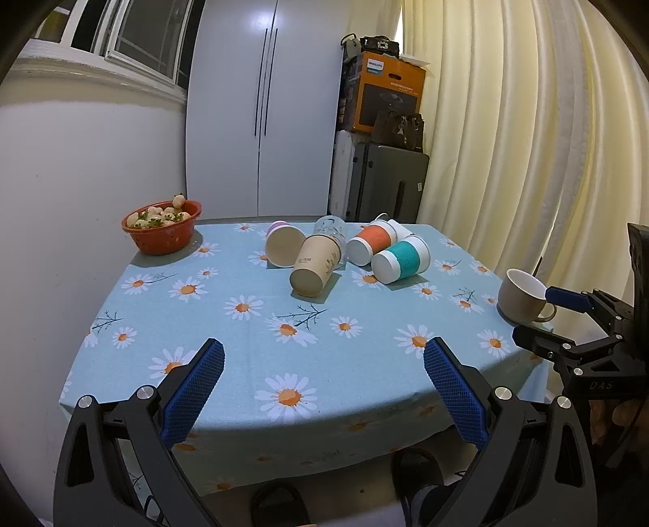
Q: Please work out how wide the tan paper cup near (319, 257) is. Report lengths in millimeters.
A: 55
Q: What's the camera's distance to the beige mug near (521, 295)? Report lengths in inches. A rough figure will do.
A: 13
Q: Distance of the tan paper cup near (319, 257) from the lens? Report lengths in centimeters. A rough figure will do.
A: 37
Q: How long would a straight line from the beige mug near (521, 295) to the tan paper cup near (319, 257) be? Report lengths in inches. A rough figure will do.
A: 13
